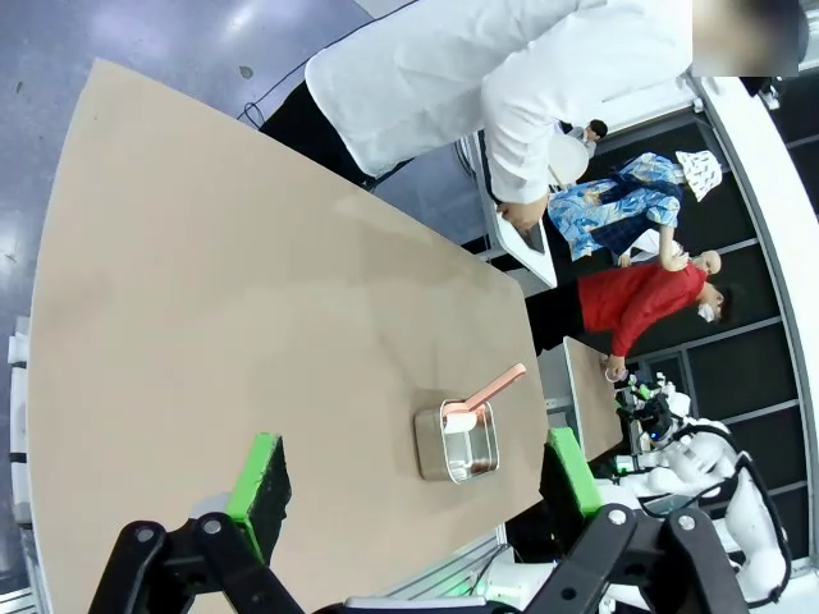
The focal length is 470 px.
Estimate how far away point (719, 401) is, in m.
4.005
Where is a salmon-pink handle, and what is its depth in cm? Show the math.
Pixel: (502, 383)
Edges: (466, 407), (524, 366)
Apparent size = √((524 - 466)² + (407 - 366)²) = 71 px
Physical size ≈ 11.0 cm
Distance = focal length · physical size / apparent size = 470 · 11.0 / 71 = 72.8 cm
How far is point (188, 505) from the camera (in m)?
0.354
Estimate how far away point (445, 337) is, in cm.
84.5
